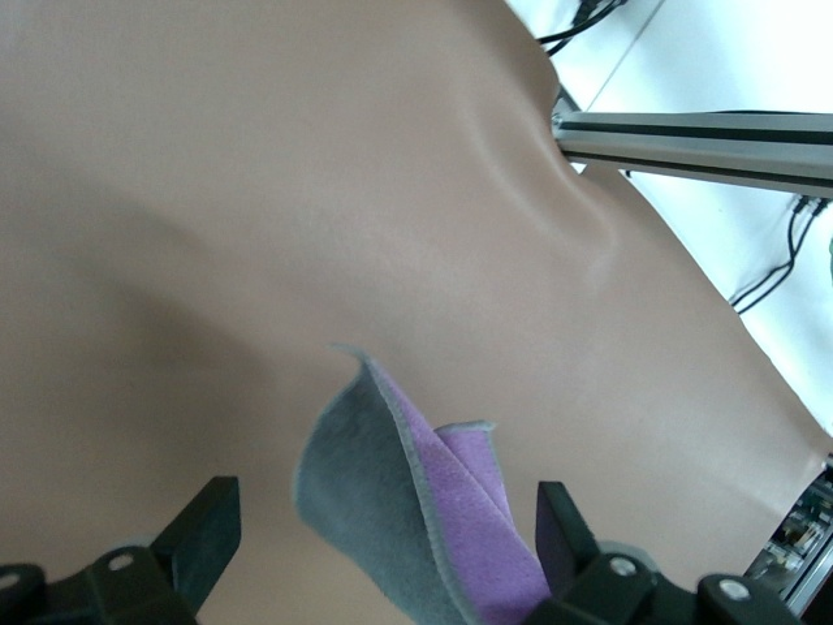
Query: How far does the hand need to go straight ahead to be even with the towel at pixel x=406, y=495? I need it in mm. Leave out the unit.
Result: 47
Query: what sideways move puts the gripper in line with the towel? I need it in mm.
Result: 4 right
